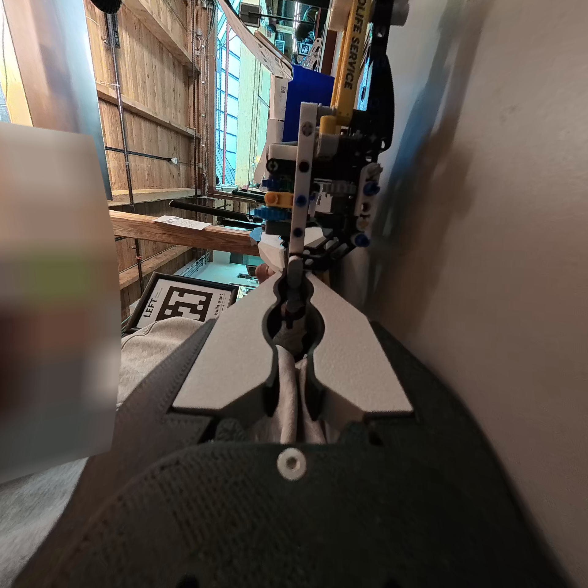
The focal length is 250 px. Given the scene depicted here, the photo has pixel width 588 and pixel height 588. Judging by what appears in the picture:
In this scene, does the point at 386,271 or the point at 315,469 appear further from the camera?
the point at 386,271

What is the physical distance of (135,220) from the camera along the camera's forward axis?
6.693 ft

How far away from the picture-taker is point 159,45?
13.925 ft

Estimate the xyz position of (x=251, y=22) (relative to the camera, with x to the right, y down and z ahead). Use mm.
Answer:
(-618, -3926, 3568)

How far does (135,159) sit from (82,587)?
524.9cm

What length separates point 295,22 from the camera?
401.2cm

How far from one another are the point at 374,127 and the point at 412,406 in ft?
0.39

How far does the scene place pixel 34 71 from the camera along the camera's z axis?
184.2 cm

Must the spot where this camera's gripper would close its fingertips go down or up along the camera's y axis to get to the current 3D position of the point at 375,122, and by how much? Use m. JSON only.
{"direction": "up", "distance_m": 0.066}

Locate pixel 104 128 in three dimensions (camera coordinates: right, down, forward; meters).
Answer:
(-2.540, -2.227, 3.313)

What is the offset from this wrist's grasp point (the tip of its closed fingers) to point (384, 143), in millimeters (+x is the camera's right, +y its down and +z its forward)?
(44, -58, -34)

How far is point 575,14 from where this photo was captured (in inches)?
2.11

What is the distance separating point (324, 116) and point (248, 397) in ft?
0.39

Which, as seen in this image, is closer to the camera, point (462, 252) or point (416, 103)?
point (462, 252)

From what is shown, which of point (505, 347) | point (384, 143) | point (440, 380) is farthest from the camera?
point (384, 143)

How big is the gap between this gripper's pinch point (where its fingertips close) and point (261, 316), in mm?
63

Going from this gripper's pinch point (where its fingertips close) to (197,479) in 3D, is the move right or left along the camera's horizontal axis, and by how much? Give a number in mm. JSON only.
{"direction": "left", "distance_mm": 19}

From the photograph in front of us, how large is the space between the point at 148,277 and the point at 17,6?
3.44 metres

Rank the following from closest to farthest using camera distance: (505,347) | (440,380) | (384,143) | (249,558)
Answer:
(249,558)
(505,347)
(440,380)
(384,143)

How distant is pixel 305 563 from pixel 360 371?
44 millimetres

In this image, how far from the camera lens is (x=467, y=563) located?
38 mm

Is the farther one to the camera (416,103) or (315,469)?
(416,103)

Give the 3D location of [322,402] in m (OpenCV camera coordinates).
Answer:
(0.008, 0.032, 0.072)

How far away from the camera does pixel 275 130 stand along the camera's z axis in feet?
1.94

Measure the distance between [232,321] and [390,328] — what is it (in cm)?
7.6

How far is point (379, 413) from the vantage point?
0.208 ft

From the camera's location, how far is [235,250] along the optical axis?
2142mm
